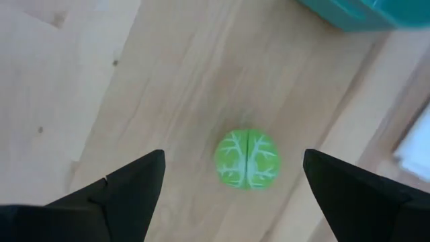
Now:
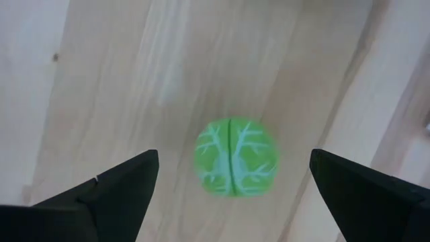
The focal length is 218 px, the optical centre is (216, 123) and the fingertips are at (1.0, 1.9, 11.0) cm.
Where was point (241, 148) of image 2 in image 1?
[256, 153]
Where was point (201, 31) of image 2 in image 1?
[232, 60]
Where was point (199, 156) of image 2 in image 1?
[223, 155]
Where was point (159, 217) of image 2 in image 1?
[177, 199]
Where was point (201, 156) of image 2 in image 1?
[224, 156]
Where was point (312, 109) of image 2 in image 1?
[310, 126]
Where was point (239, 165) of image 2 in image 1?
[253, 166]
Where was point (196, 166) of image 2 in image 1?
[218, 162]
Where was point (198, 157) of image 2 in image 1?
[221, 156]
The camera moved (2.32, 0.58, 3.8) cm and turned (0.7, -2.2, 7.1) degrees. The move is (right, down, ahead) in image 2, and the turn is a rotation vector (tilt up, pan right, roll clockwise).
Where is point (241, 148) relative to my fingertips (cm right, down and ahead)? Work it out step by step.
Match in image 1: (256, 153)
Lens distortion: small
With the camera's turn undone = (256, 153) rotated by (-0.7, 2.2, -7.1) degrees = (268, 150)
Disparity in x = 268 - 241 = 27 px
Pixels from centre = 268 - 216 = 52 px
Depth = (focal length * move right - pixels from centre * move ahead) / disparity = (218 * 2.32 - 52 * 3.8) / 27 = (505.76 - 197.6) / 27 = 308.16 / 27 = 11.4 cm
Right of the camera = (x - centre x) * depth / focal length = (241 - 216) * 11.4 / 218 = 1.3 cm
Down from the camera = (y - centre y) * depth / focal length = (148 - 123) * 11.4 / 218 = 1.3 cm
Offset = (right, down, depth) - fingertips = (1.3, 1.3, 11.4) - (1.0, 1.9, 11.0) = (0.3, -0.6, 0.4) cm
Is that point where the fingertips would close? maybe
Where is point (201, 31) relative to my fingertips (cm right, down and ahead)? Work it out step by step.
Match in image 1: (232, 60)
Lens distortion: small
With the camera's turn undone = (232, 60) rotated by (-0.7, 2.2, -7.1) degrees = (233, 61)
Disparity in x = 233 - 201 = 32 px
Pixels from centre = 233 - 216 = 17 px
Depth = (focal length * move right - pixels from centre * move ahead) / disparity = (218 * 2.32 - 17 * 3.8) / 32 = (505.76 - 64.6) / 32 = 441.16 / 32 = 13.8 cm
Right of the camera = (x - centre x) * depth / focal length = (201 - 216) * 13.8 / 218 = -0.9 cm
Down from the camera = (y - centre y) * depth / focal length = (31 - 123) * 13.8 / 218 = -5.8 cm
Offset = (right, down, depth) - fingertips = (-0.9, -5.8, 13.8) - (1.0, 1.9, 11.0) = (-1.9, -7.7, 2.8) cm
Is that point where the fingertips would close? no
